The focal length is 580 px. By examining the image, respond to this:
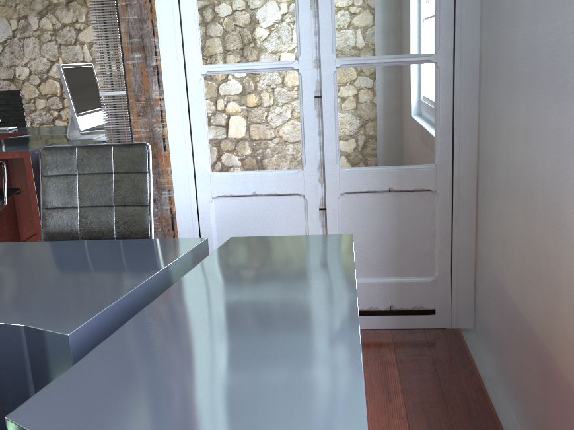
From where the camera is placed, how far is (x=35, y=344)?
1.30m

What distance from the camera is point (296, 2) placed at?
228cm

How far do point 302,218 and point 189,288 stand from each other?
44.3 inches

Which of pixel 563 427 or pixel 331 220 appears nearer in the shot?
pixel 563 427

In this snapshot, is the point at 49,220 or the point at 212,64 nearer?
the point at 49,220

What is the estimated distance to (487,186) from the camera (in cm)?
225

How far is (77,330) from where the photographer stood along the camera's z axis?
1.28 meters

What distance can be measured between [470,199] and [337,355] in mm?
1518

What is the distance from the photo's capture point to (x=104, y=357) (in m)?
1.14

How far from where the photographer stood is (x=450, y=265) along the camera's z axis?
2.51m

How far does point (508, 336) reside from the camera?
2044mm

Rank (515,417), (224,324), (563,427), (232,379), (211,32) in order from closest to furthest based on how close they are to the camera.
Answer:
(232,379)
(224,324)
(563,427)
(515,417)
(211,32)

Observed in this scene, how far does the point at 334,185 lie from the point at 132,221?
84 cm

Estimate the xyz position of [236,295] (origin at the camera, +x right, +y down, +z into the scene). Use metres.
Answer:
(-0.12, 0.19, 1.40)

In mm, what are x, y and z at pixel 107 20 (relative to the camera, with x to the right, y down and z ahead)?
(-746, -807, 2399)

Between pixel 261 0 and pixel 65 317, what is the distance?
1503 millimetres

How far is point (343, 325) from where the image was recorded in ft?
4.01

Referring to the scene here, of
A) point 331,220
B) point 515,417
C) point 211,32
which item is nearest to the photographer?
point 515,417

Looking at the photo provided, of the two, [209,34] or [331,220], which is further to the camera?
[331,220]

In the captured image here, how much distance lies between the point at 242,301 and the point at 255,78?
127 cm

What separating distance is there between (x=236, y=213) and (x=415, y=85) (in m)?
0.93

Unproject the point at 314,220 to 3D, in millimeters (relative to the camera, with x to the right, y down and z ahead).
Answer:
(116, 25, 2509)

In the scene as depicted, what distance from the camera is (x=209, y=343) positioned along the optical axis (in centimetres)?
118
